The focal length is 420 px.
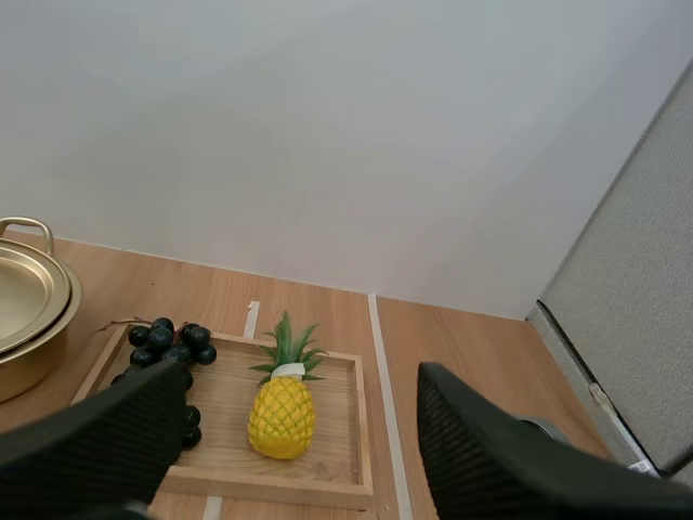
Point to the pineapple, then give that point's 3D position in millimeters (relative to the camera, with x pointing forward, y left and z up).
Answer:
[284,417], at (345, 54, -126)

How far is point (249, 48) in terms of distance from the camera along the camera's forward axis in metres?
0.438

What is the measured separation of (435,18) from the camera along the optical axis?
43.6cm

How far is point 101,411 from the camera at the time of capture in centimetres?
7.9

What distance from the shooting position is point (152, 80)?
1.474 ft

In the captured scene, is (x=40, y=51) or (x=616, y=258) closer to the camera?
(x=40, y=51)

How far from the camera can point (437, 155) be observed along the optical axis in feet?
1.699

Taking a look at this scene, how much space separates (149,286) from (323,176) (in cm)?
25.7

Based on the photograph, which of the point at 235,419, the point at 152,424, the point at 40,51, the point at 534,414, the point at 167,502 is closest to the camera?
the point at 152,424

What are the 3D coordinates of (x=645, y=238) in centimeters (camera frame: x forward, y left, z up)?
(49.3, -35.2, 3.0)

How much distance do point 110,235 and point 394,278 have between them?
39.1cm

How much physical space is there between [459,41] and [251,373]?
0.419 m

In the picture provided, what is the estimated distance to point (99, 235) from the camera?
21.67 inches

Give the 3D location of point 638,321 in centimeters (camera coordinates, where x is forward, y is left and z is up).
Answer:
(48.6, -33.8, -6.6)

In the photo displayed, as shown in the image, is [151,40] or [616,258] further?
[616,258]

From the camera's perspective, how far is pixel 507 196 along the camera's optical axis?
1.819ft

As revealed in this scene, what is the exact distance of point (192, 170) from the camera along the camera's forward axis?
0.508 metres

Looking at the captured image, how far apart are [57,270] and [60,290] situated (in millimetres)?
31
